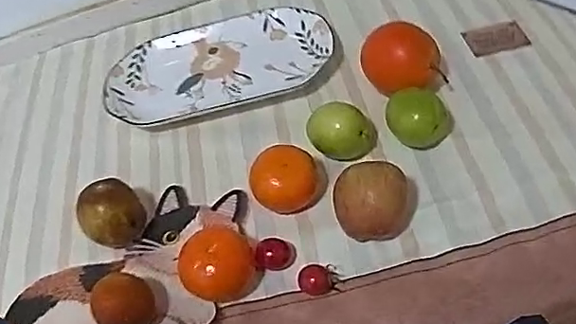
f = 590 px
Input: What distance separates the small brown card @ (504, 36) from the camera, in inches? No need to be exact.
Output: 25 in
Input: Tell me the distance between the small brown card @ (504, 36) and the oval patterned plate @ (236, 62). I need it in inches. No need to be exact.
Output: 13 in
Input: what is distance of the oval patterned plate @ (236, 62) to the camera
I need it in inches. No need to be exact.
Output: 28 in
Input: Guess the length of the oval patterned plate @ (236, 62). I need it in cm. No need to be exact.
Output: 28 cm
